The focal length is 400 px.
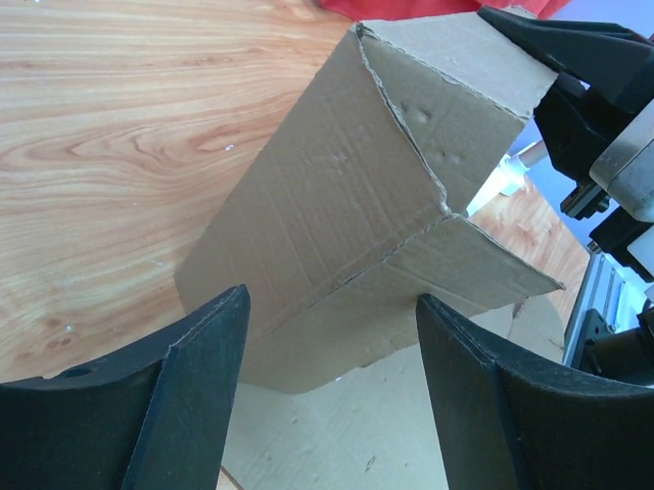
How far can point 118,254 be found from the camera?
8.99 inches

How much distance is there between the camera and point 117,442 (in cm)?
6.2

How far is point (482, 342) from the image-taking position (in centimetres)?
9.5

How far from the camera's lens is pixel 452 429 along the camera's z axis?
104 millimetres

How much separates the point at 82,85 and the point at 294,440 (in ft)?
0.890

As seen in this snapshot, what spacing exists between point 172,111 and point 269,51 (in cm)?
16.2

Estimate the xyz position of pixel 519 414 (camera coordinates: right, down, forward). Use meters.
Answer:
(0.031, 0.028, 0.066)

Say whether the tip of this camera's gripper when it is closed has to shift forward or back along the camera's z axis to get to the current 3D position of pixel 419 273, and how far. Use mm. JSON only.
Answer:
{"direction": "back", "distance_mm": 18}

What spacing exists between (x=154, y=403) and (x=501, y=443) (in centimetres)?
6.5

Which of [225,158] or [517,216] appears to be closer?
[225,158]

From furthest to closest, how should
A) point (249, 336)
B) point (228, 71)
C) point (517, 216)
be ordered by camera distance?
point (517, 216)
point (228, 71)
point (249, 336)

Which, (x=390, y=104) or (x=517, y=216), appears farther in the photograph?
(x=517, y=216)

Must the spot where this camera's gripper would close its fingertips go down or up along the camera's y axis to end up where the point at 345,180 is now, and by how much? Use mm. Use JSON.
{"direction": "up", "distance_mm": 41}

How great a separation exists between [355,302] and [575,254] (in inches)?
24.49

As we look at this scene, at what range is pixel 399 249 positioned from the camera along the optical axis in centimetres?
12.0

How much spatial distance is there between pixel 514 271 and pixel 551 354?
0.374 m

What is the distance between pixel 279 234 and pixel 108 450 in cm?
10.4

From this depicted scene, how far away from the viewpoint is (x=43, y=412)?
0.048 m

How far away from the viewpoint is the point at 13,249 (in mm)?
200

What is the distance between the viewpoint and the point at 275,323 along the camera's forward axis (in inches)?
6.49

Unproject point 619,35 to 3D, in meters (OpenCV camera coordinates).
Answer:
(0.127, -0.094, 0.174)

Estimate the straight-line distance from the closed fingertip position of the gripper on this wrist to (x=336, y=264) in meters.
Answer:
0.019

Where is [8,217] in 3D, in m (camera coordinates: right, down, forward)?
(-0.169, -0.016, 0.205)

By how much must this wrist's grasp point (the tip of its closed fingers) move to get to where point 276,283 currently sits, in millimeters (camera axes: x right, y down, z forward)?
(-22, -5, 12)

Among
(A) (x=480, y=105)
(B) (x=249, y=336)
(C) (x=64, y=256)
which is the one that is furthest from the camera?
(C) (x=64, y=256)

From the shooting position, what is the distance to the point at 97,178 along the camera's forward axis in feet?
0.799

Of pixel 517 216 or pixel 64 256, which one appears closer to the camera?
pixel 64 256
